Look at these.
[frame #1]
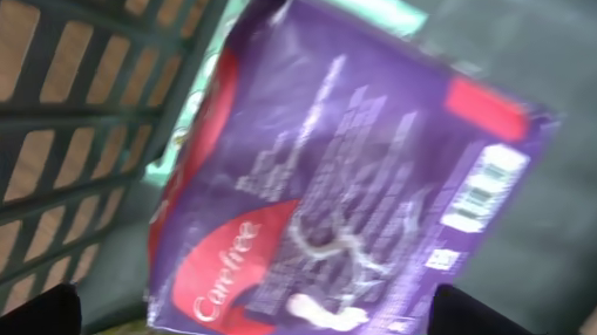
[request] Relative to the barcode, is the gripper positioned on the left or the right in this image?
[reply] left
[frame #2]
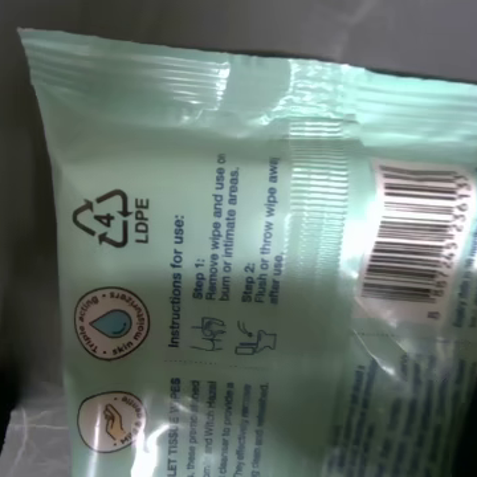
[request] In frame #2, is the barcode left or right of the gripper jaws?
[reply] right
